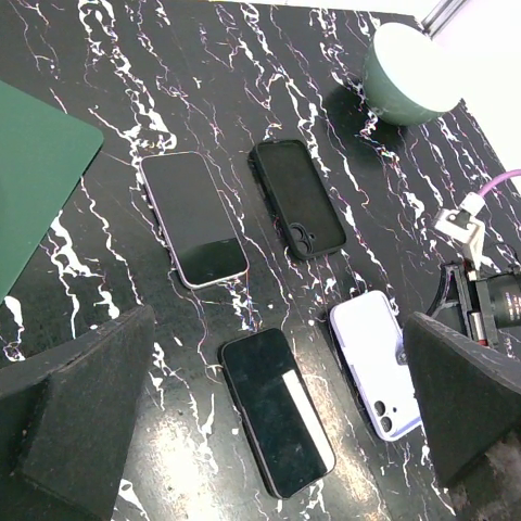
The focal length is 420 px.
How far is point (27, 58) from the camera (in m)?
0.42
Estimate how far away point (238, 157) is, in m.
0.49
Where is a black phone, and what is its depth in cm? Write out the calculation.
Position in the image: (295, 190)
Edges: (272, 141), (323, 253)
Span in pixels = √((323 − 272)² + (253 − 141)²) = 123 px
Physical span ≈ 15.0 cm
Distance from the camera = focal length × physical span / span in pixels = 420 × 15.0 / 123 = 51.2 cm
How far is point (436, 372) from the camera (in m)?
0.12
